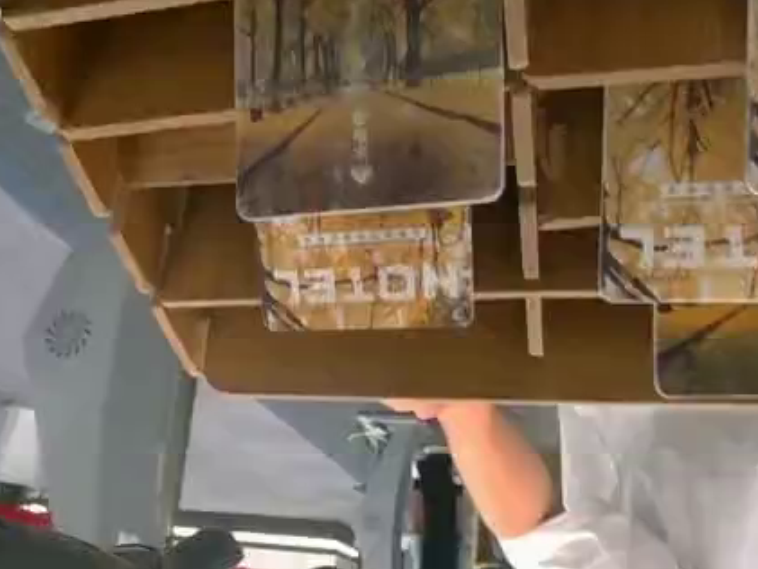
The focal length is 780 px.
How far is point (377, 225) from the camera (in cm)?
18.4
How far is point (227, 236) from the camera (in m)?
0.215
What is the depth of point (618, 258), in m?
0.161
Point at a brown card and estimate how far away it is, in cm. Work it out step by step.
Position in the image: (366, 270)
Edge pixels: (265, 273), (470, 266)
Apparent span = sqrt((470 - 265)^2 + (273 - 266)^2) = 205 px
Actual span: about 5.0 cm
Distance from the camera = focal length * actual span / apparent span = 780 * 5.0 / 205 = 19.0 cm
